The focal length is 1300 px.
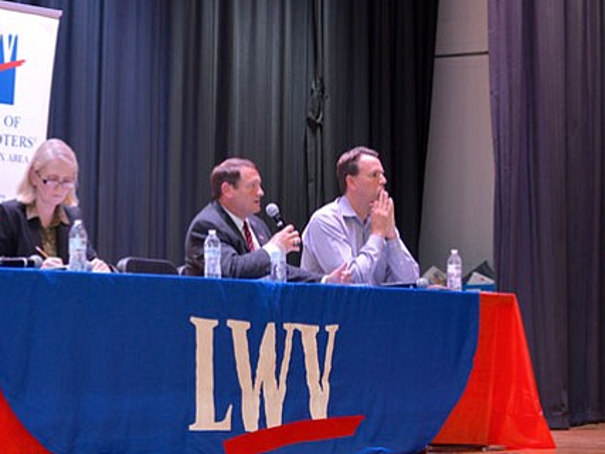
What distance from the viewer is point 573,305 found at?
768cm

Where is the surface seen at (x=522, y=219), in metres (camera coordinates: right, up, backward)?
(1.27, 0.05, -7.52)

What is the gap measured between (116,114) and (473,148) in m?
2.71

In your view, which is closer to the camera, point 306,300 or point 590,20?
point 306,300

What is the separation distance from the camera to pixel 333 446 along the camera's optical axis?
4339 millimetres

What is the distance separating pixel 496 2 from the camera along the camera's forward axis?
7621 millimetres

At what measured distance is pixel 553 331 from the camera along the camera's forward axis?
24.5 feet

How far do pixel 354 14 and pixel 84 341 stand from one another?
5.27 meters

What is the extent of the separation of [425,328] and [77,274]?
153 centimetres

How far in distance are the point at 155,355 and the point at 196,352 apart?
150 mm

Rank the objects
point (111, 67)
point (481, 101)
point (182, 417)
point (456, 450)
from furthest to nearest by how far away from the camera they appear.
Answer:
point (481, 101), point (111, 67), point (456, 450), point (182, 417)

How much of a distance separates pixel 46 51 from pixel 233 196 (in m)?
1.86

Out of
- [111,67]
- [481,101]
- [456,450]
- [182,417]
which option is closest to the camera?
[182,417]

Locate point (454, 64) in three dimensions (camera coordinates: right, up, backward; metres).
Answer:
(1.04, 1.12, -8.94)

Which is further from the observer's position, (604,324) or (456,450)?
(604,324)

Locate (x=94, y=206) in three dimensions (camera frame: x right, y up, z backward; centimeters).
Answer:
(-114, 11, -713)

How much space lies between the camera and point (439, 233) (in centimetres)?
888

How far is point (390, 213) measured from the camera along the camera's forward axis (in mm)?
5124

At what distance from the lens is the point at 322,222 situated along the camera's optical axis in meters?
5.09

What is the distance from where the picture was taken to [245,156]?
7.89 m

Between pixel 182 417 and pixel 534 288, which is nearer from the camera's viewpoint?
pixel 182 417

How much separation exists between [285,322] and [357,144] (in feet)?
14.6

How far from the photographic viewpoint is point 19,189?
14.3ft
